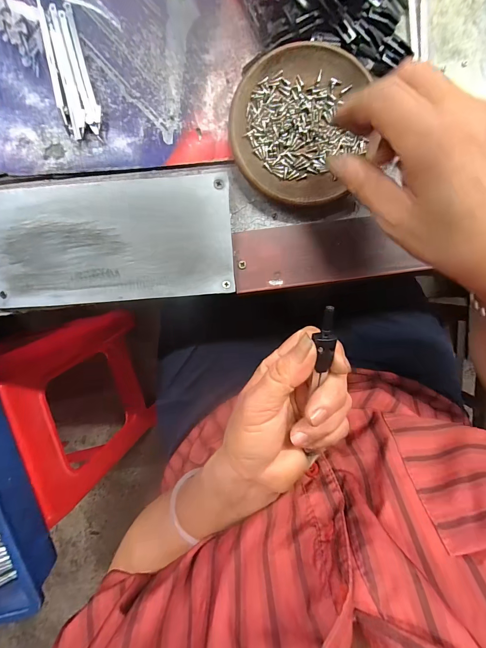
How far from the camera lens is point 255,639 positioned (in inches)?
6.92

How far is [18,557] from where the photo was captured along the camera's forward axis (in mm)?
390

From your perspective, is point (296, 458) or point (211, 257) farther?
point (211, 257)

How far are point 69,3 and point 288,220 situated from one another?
0.760ft

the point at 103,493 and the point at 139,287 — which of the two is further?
the point at 103,493

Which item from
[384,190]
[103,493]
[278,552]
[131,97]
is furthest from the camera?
[103,493]

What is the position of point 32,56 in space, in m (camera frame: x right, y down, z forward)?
(-0.163, -0.207, 0.235)

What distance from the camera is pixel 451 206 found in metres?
0.151

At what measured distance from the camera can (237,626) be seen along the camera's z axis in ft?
0.581

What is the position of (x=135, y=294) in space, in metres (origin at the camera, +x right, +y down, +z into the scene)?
(-0.088, -0.024, 0.249)

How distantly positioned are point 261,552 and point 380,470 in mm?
107

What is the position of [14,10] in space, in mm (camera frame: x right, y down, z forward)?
(-174, -238, 230)

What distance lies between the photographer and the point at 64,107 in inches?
9.21

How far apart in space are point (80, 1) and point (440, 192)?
0.972ft

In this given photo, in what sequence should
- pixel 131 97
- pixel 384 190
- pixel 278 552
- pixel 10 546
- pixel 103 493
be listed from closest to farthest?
1. pixel 384 190
2. pixel 278 552
3. pixel 131 97
4. pixel 10 546
5. pixel 103 493

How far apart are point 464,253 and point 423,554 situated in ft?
0.598

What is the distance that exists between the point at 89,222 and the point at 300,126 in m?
0.184

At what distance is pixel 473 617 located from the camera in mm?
158

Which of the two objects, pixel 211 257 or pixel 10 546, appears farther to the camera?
pixel 10 546

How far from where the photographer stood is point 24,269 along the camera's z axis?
244 mm

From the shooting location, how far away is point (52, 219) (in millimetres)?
243

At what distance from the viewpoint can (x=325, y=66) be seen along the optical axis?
0.230 meters

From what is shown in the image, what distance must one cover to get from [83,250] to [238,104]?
0.542 feet
